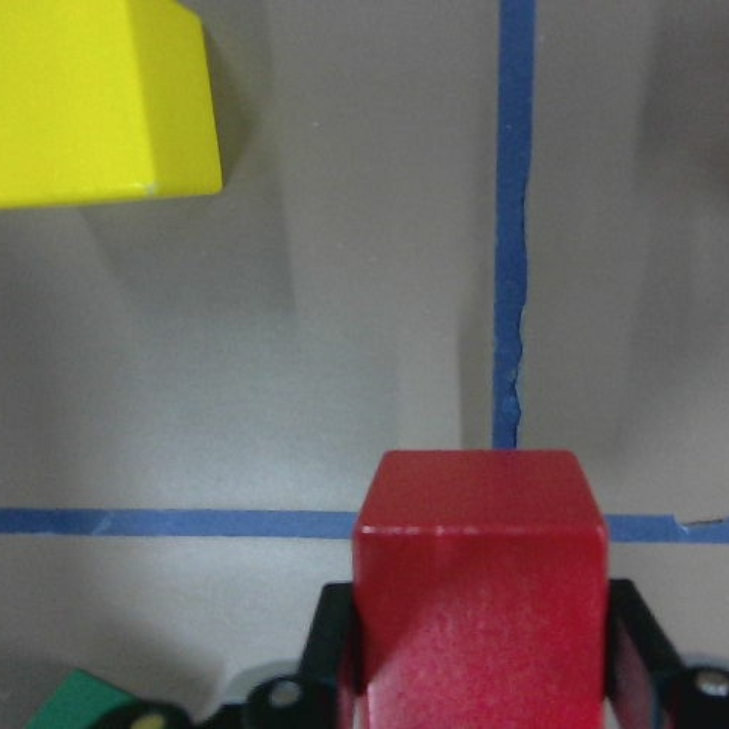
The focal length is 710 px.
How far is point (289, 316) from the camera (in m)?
0.222
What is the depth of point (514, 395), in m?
0.223
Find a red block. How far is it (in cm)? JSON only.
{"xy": [479, 545], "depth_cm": 13.8}
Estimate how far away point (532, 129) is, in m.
0.203
